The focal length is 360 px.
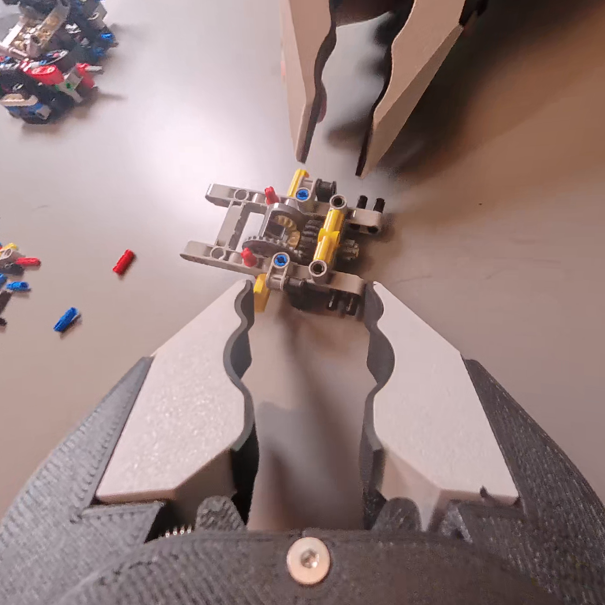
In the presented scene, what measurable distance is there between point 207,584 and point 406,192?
16.9 centimetres

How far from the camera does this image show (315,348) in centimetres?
15.7

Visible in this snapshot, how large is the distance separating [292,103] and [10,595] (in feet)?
0.560

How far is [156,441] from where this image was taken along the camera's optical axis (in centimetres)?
7.1

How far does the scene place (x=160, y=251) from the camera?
20.5 cm

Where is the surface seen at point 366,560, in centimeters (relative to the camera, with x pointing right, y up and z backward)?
(0.9, -3.7, -4.8)

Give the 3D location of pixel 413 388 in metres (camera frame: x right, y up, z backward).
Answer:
(0.026, -0.021, -0.083)

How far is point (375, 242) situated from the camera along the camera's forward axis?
0.168 m

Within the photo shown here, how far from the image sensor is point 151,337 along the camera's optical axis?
0.184 meters

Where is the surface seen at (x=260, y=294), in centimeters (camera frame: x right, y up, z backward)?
(-1.7, 0.3, -15.2)

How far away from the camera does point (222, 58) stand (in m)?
0.257

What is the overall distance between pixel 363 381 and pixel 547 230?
9.9cm

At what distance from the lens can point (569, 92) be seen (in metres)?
0.168

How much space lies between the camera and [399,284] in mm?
157

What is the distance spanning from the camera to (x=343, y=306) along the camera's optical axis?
15.8 centimetres
